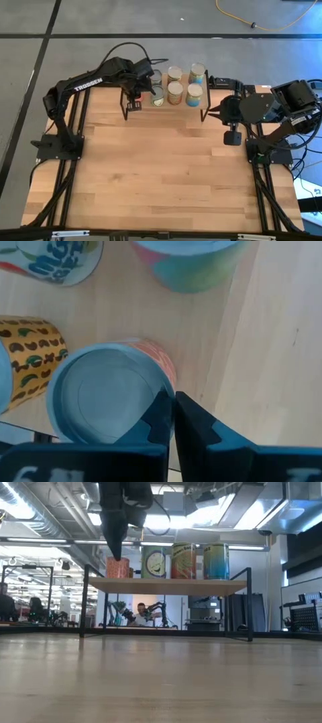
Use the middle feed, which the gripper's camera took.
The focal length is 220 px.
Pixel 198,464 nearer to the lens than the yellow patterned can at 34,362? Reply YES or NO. YES
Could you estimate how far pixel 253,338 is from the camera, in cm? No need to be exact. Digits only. 29
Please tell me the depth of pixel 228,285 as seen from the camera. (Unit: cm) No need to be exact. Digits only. 14
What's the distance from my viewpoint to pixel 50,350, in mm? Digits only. 145
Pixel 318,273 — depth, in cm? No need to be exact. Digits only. 27
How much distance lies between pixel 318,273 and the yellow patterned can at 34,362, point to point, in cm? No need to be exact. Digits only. 32
